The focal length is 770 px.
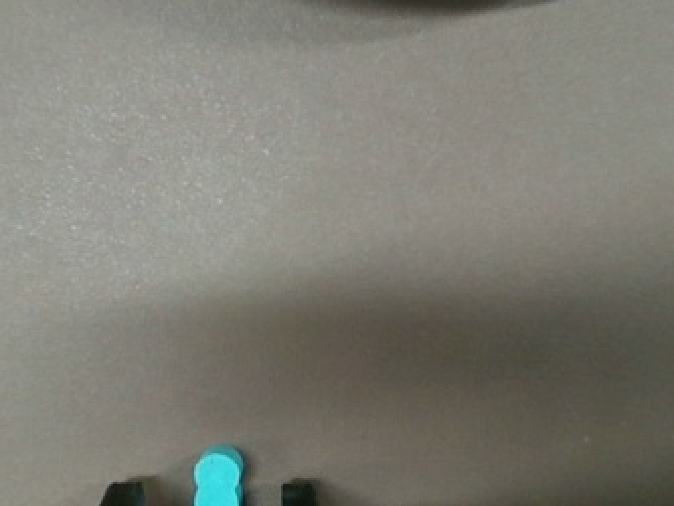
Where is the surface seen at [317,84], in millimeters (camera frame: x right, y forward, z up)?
(-5, 163, 36)

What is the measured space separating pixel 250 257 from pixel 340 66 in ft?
0.148

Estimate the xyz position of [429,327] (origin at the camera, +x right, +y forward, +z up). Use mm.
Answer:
(19, 164, -15)

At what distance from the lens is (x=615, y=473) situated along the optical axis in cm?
16.6

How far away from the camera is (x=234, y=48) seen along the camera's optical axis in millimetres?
162

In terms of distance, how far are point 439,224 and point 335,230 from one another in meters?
0.022

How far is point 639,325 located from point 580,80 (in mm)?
53

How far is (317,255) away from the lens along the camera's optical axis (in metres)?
0.163

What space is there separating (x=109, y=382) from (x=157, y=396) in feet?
0.035

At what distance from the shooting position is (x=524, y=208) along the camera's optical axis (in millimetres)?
165

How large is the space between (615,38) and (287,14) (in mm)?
69

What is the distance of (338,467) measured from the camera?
16.3 cm

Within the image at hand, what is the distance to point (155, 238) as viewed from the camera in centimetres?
16.0

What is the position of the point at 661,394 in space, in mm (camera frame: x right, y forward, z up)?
(67, 167, -29)

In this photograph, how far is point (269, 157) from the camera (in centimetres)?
16.2

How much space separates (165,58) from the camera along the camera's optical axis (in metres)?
0.161

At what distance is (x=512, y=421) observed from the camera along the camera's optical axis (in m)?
0.165

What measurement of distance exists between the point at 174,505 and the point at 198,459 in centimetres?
1.1
